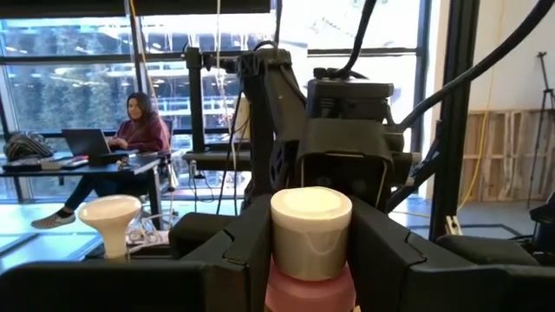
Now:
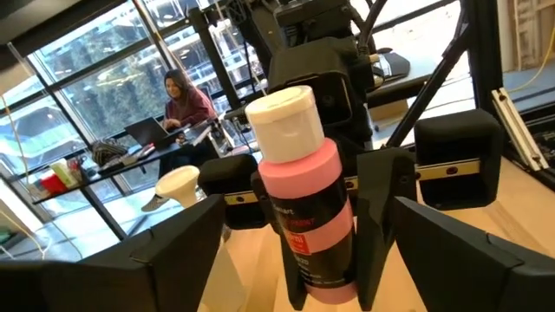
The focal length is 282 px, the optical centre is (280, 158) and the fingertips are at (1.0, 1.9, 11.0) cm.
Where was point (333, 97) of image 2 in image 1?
[366, 184]
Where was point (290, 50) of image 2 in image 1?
[330, 120]
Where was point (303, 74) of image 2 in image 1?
[347, 149]
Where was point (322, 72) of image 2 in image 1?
[369, 153]
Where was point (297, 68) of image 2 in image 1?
[341, 142]
